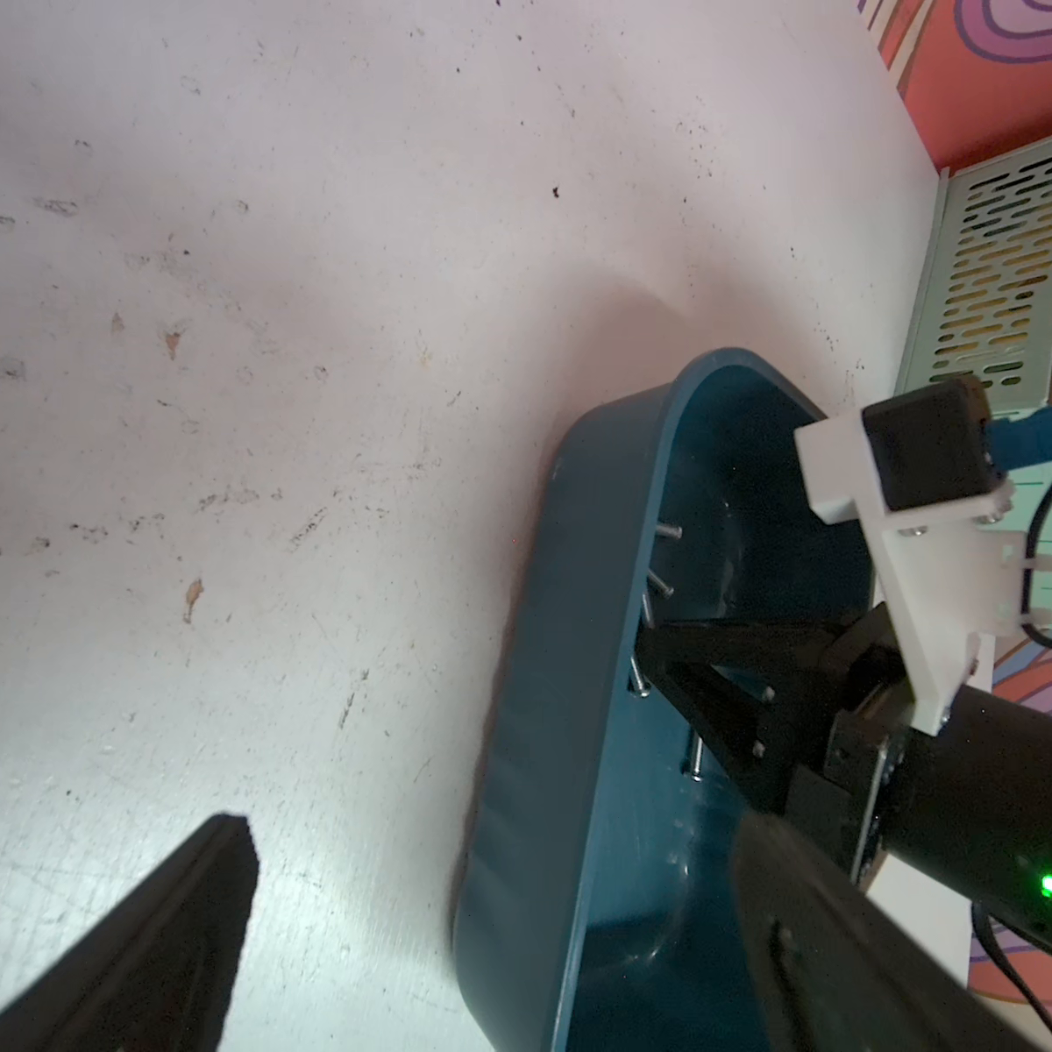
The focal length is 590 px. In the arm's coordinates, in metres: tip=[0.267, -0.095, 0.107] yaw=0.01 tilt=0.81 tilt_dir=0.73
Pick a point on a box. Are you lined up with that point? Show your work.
Box: pixel (541, 728)
Where the gripper would land if lowered straight down: (283, 712)
Gap right in the picture ≈ 0.076 m
Gap up in the picture ≈ -0.012 m
Picture right, in the arm's axes = (cos(yaw), sin(yaw)) = (cos(0.01), sin(0.01)) = (1.000, 0.010)
Picture up, in the arm's axes = (-sin(yaw), cos(yaw)) = (-0.010, 1.000)
Move = gap right × picture right + gap up × picture up = 0.076 × (1.000, 0.010) + (-0.012) × (-0.010, 1.000) = (0.076, -0.011) m
New position = tip + move = (0.267, -0.095) + (0.076, -0.011) = (0.343, -0.106) m
Length of the move = √(0.076² + (-0.011)²) = 0.077 m
Lined up (within 0.02 m)? 0.077 ≥ 0.02, so no
